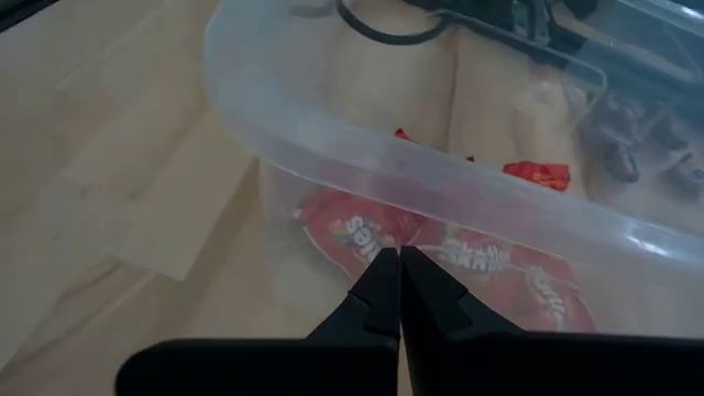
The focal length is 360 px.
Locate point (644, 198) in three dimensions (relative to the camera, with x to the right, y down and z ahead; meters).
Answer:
(0.283, -0.001, 0.348)

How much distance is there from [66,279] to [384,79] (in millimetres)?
282

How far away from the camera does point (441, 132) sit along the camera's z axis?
31.8 cm

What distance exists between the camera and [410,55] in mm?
376

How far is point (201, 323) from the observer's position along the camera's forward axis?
180 mm

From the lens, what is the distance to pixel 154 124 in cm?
24.0

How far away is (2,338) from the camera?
15.6 centimetres

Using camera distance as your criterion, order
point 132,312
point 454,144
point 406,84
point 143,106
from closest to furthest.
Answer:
point 132,312 → point 143,106 → point 454,144 → point 406,84

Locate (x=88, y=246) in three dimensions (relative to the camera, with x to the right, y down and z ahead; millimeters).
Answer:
(-140, 25, 186)

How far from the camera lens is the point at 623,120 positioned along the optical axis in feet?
1.366

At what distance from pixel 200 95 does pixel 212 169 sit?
71mm

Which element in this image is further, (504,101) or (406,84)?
(504,101)

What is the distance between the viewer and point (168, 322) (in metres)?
0.176

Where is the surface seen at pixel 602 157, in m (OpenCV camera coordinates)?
(0.245, -0.042, 0.353)

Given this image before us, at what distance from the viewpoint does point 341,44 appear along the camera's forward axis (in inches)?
13.87

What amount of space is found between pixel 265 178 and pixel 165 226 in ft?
0.220

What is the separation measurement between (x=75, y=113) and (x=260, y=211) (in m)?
0.136

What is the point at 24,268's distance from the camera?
172mm

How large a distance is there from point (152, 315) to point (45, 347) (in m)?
0.042

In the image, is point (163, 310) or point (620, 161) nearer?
point (163, 310)

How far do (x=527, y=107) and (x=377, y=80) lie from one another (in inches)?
6.74

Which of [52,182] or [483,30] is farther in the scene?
[483,30]

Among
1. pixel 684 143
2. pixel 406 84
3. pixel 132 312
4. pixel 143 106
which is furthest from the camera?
pixel 684 143
